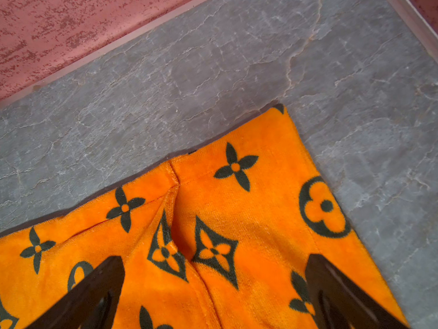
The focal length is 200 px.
**Question:** I need to line up with the pillowcase at (237, 214). How far sideways in centimetres?
**Answer:** Right 2.9 cm.

**Question:** what depth is the pillowcase at (237, 214) at
Answer in centimetres.
**Answer:** Approximately 22.7 cm.

